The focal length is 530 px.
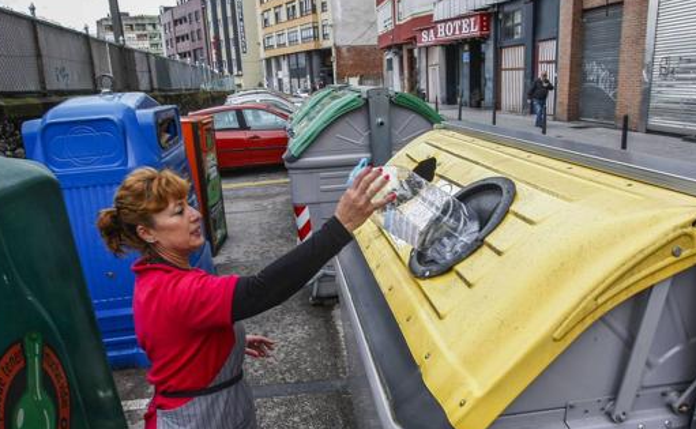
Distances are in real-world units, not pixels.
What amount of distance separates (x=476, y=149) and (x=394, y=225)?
60cm

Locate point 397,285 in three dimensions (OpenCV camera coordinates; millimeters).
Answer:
(188, 273, 2056)

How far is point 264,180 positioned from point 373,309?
9.06m

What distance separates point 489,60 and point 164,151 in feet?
69.3

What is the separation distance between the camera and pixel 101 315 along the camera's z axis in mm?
3869

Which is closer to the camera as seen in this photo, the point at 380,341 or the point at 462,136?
the point at 380,341

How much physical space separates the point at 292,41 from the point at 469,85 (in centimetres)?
4720

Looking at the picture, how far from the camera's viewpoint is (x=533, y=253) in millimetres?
1529

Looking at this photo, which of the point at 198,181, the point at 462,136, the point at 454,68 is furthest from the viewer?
the point at 454,68

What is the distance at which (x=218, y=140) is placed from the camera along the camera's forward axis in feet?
37.0

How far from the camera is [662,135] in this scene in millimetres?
13475

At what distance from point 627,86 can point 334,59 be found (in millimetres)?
47048

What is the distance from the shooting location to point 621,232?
53.7 inches

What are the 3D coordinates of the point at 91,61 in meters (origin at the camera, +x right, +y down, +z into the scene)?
(-5.61, -3.34, 11.70)

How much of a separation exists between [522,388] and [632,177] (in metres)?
0.81

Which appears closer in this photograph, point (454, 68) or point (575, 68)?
point (575, 68)

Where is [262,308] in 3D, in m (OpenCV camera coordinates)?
(-0.25, 0.27, 1.54)

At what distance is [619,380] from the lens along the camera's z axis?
4.62 feet

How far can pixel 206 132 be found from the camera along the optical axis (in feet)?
21.1

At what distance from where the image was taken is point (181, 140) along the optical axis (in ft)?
15.7

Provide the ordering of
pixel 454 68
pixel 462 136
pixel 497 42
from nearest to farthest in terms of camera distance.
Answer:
1. pixel 462 136
2. pixel 497 42
3. pixel 454 68

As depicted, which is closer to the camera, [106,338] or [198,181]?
[106,338]

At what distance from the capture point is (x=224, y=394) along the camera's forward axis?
1750 mm
